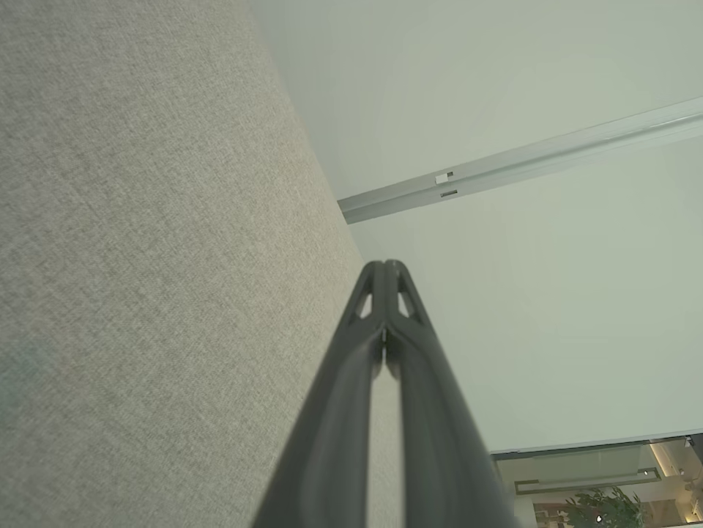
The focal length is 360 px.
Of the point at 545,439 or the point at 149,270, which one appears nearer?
the point at 149,270

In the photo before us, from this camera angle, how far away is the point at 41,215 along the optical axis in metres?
0.13

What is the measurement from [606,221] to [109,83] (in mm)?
818

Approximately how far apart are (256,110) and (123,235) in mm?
171

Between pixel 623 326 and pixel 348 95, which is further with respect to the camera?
pixel 623 326

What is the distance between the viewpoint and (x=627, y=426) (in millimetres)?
1065

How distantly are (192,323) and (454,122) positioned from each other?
0.58 meters

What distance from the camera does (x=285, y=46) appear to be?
0.61 metres

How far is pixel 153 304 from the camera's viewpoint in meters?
0.17

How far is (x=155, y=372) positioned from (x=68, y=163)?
0.302 ft

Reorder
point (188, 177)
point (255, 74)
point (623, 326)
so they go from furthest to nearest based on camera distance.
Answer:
point (623, 326) → point (255, 74) → point (188, 177)

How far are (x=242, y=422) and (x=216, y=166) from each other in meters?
0.15

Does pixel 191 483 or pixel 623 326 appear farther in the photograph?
pixel 623 326

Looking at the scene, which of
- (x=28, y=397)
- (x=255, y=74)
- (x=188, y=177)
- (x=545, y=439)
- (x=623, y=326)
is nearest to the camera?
(x=28, y=397)

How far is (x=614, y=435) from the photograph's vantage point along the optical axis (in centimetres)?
107.3

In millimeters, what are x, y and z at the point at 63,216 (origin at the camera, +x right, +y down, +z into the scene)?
(-108, -18, 139)

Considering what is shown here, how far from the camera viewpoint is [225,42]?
26.5 cm

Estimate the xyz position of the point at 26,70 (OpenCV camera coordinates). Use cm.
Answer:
(-12.2, -7.3, 13.5)

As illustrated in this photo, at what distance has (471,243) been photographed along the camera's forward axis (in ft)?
2.56

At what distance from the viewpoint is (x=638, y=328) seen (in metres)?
0.84

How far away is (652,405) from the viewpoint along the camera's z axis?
994 millimetres

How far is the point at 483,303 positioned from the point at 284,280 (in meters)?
0.72

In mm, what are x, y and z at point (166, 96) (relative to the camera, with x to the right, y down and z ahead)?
(-100, -91, 198)
